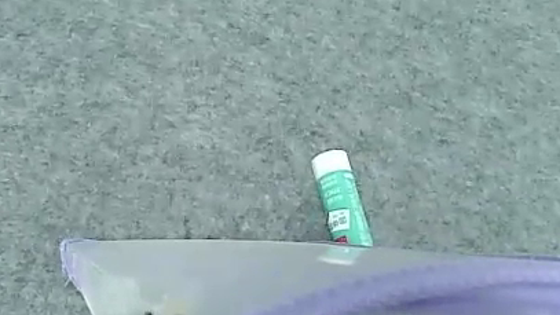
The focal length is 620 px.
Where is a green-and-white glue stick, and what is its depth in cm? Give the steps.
Pixel: (332, 167)
Opposite edges: (324, 205), (359, 195)
Span in pixels = sqrt((359 - 324)**2 + (205 - 195)**2) = 36 px
True span ~ 1.9 cm
Depth = focal length * true span / span in pixels = 620 * 1.9 / 36 = 32.7 cm
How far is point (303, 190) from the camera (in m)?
0.344
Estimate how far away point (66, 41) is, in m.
0.356
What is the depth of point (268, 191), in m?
0.339
